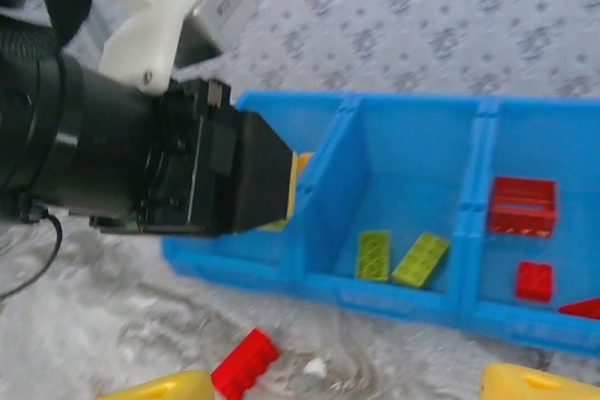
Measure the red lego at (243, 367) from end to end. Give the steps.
Actual size ≈ 6.0 cm
Edge pixels: (220, 392), (270, 340)
Size in the image = √((270 − 220)² + (392 − 340)²) = 72 px
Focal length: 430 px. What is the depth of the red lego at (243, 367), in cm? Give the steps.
Depth = focal length × actual size / size in the image = 430 × 6.0 / 72 = 35.8 cm
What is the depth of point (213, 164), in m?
0.17
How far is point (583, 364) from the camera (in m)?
0.36
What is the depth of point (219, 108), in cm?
17.9
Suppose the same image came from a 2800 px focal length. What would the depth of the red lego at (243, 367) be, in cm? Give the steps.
Depth = focal length × actual size / size in the image = 2800 × 6.0 / 72 = 233.3 cm
